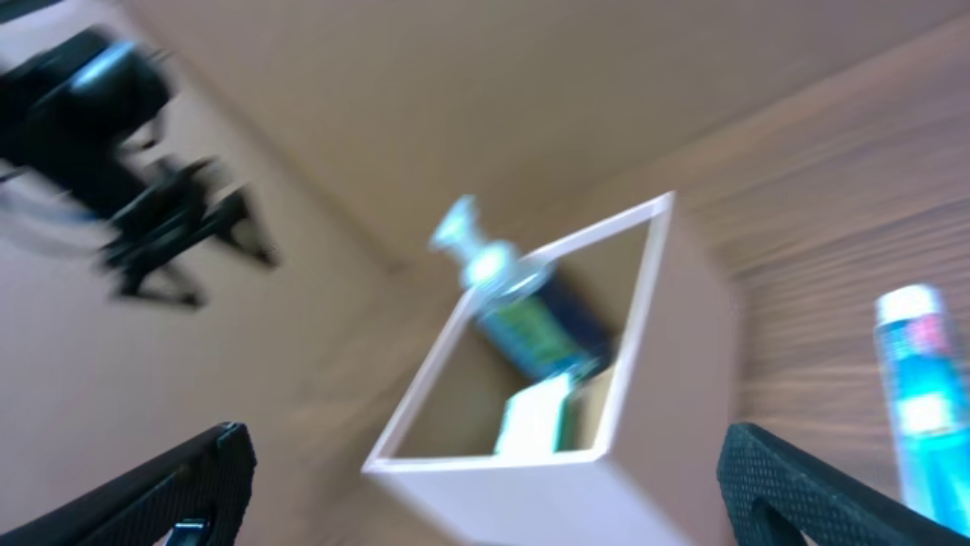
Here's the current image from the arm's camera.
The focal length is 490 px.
how far the container at column 667, row 410 from gripper fingers
Answer in inches. Leave out the unit.
Answer:
6.5
In the direction the gripper is pointing, how far off is the bottle at column 516, row 305? Answer in inches. Leave out the unit.
Answer:
10.0
Can you tell me the distance from the gripper's fingers to the toothpaste tube at column 928, row 396? Answer in inches. Leave out the unit.
Answer:
8.8
